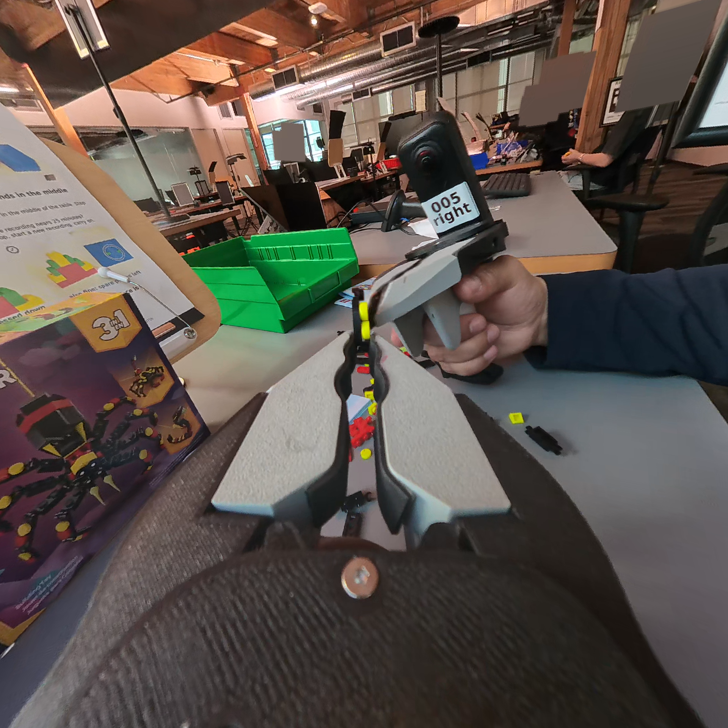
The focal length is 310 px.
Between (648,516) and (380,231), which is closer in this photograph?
(648,516)

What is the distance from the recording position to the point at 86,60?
4123 mm

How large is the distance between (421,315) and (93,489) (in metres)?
0.25

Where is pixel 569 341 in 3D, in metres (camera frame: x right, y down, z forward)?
(0.181, -0.020, 0.268)

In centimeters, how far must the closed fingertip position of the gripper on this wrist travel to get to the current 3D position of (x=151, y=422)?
18.7

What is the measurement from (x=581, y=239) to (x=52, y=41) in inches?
276.60

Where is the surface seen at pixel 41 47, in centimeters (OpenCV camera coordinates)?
(-434.3, -425.6, 411.3)

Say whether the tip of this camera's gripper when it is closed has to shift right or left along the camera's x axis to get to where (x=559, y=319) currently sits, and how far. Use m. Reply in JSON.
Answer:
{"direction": "right", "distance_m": 0.170}

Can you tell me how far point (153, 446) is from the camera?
232mm

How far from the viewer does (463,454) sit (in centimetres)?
7.6

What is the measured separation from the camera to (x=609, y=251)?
1.455ft

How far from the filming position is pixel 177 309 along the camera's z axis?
330 millimetres

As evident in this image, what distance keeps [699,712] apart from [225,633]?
18.1 cm

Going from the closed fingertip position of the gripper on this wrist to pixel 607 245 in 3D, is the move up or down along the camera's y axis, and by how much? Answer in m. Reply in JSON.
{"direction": "up", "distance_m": 0.167}

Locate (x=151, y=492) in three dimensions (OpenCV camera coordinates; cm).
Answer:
(-16.2, 9.8, 23.3)

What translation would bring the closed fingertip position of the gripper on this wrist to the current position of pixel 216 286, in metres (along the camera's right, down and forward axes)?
(-0.219, -0.101, 0.303)

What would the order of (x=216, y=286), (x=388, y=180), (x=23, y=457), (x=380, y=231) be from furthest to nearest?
(x=388, y=180)
(x=380, y=231)
(x=216, y=286)
(x=23, y=457)

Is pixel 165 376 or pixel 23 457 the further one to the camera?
pixel 165 376

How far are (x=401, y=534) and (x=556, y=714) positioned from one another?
15.6 cm

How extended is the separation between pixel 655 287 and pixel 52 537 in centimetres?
45.7

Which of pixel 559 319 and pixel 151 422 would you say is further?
pixel 559 319

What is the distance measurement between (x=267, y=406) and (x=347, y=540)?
130 millimetres

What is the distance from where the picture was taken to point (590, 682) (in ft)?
0.13

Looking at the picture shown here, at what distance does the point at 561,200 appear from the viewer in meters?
0.78

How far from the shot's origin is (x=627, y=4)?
2292mm

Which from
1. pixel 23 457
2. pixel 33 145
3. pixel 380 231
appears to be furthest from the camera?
pixel 380 231

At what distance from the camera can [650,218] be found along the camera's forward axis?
9.365ft
